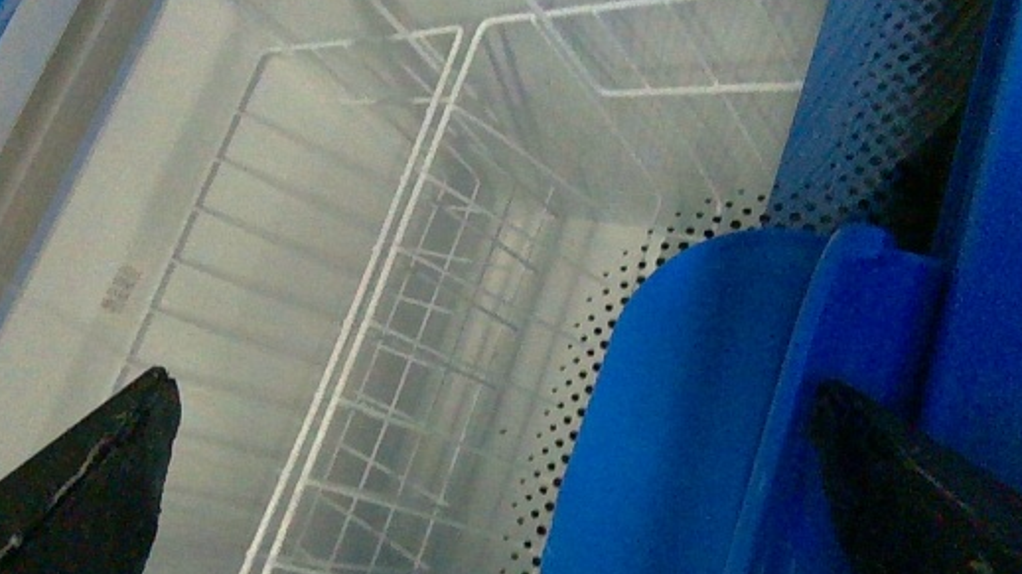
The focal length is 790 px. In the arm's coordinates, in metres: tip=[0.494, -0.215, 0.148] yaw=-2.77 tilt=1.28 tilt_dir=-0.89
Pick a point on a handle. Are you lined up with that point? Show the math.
Handle: pixel (677, 464)
Spot straight below the gripper: (611, 461)
Error right in the image: about 0.011 m
Error up in the image: about -0.003 m
Image right, in the arm's axes = (cos(yaw), sin(yaw)) = (cos(-2.77), sin(-2.77)) = (-0.932, -0.363)
Image up, in the arm's axes = (-sin(yaw), cos(yaw)) = (0.363, -0.932)
Move = error right * image right + error up * image up = 0.011 * (-0.932, -0.363) + (-0.003) * (0.363, -0.932) = (-0.011, -0.001) m
Target = tip + move = (0.494, -0.215) + (-0.011, -0.001) = (0.483, -0.216) m
Length of the move = sqrt((-0.011)^2 + (-0.001)^2) = 0.011 m
Lined up (within 0.02 m)? 0.011 < 0.02, so yes
